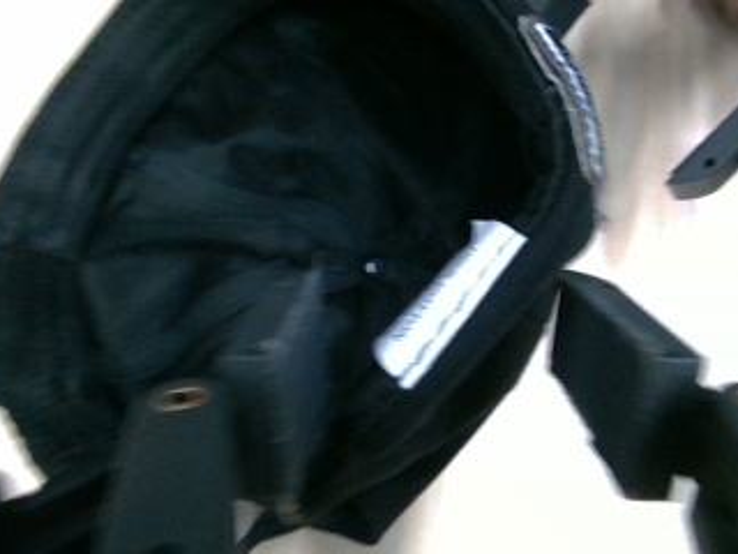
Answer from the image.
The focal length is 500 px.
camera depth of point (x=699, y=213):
19.8cm
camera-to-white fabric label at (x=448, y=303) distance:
10.7cm
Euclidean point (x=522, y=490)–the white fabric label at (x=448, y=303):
10.1cm
